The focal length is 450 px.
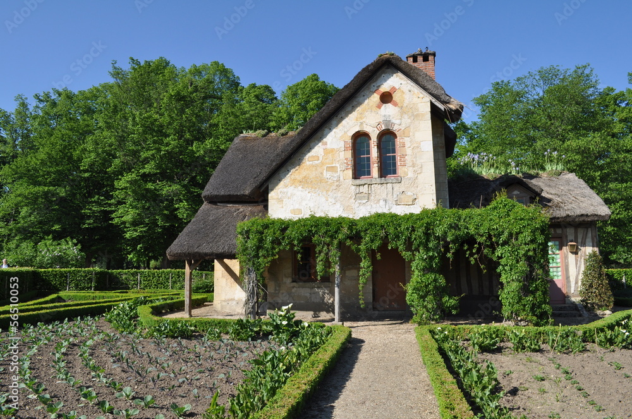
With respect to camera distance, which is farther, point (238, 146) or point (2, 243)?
point (2, 243)

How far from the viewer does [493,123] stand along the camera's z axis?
32.3 m

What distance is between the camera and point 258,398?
574cm

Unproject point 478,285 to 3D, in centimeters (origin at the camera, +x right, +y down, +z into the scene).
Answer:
(552, 258, 1510)

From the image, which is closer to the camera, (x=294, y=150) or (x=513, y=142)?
(x=294, y=150)

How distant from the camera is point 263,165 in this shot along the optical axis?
57.6 feet

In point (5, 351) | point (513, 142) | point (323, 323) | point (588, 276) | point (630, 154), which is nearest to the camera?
point (5, 351)

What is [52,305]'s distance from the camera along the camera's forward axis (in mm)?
14750

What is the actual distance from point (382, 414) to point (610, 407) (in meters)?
3.15

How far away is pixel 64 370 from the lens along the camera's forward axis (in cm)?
704

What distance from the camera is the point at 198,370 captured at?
7.41 m

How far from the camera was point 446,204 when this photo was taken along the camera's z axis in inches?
535

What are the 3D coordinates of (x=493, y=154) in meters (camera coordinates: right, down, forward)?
(11.60, -3.58, 29.14)

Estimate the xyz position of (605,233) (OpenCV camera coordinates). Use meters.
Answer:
(16.37, 1.38, 25.22)

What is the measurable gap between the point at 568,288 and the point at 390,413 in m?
12.3

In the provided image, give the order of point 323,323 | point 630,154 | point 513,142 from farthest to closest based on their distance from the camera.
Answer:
point 513,142, point 630,154, point 323,323

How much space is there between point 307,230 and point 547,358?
20.9 feet

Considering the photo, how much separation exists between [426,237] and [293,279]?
472 cm

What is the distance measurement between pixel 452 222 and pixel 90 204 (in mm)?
26892

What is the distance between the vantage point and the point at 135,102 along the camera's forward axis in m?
33.6

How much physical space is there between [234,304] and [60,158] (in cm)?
2196

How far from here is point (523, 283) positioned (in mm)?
10930

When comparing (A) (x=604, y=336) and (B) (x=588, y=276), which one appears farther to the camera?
(B) (x=588, y=276)
